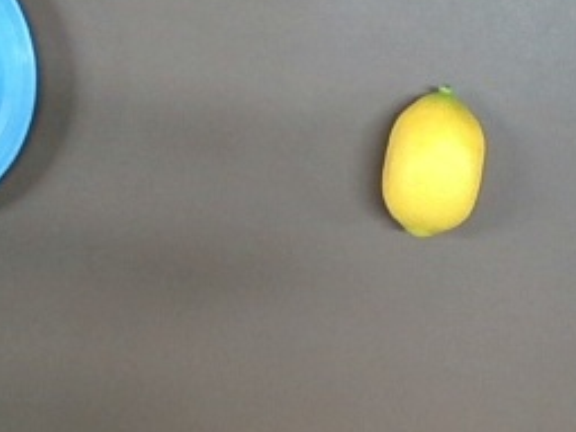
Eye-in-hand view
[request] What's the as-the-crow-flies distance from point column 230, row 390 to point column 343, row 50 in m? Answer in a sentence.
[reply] As the crow flies, point column 230, row 390 to point column 343, row 50 is 0.249 meters.
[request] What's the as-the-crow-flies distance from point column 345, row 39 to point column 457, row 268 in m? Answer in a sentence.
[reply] As the crow flies, point column 345, row 39 to point column 457, row 268 is 0.170 meters.
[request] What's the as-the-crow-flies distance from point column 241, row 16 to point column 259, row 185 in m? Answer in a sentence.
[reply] As the crow flies, point column 241, row 16 to point column 259, row 185 is 0.111 meters.
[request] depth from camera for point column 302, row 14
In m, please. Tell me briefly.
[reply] Point column 302, row 14 sits 0.561 meters from the camera.
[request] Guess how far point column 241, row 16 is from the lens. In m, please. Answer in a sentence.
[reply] As far as I can tell, point column 241, row 16 is 0.566 meters from the camera.
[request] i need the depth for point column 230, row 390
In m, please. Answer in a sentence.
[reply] The distance between the lens and point column 230, row 390 is 0.619 meters.
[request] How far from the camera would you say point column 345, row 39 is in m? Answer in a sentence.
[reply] From where the picture was taken, point column 345, row 39 is about 0.562 meters away.
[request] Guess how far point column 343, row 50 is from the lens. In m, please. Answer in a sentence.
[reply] In camera coordinates, point column 343, row 50 has a depth of 0.563 meters.
